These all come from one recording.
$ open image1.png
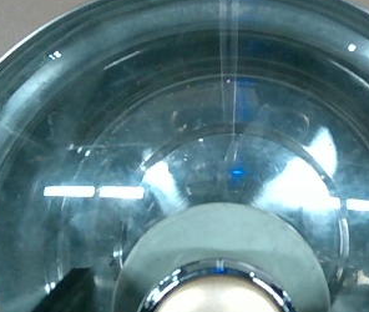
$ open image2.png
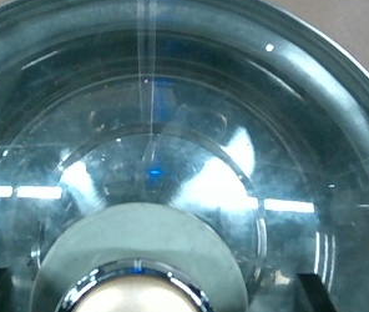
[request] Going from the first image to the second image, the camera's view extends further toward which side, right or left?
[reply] Right.
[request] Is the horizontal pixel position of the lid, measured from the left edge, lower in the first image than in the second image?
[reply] No.
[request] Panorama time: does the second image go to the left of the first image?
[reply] No.
